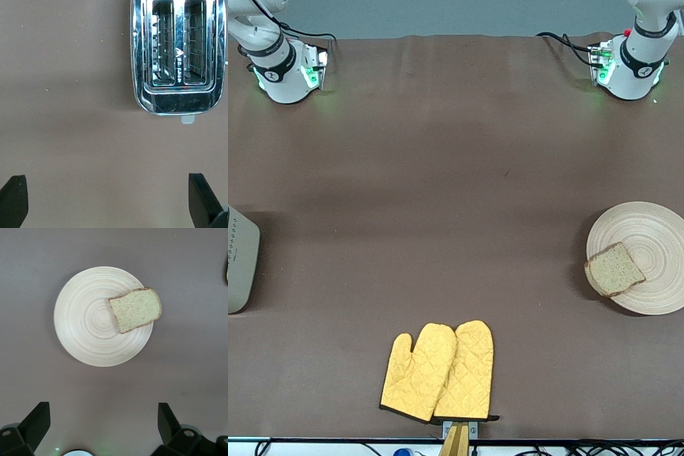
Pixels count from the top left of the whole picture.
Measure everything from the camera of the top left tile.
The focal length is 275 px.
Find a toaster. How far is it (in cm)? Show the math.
Position in the image: (179, 47)
Opposite edges: (131, 40), (225, 38)
Apparent size = √((225 - 131)² + (40 - 38)²) = 94 px
True size ≈ 15.4 cm
Depth = focal length · true size / apparent size = 275 · 15.4 / 94 = 45.1 cm
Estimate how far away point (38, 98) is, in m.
0.642
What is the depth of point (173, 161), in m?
0.672
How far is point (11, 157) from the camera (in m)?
0.665
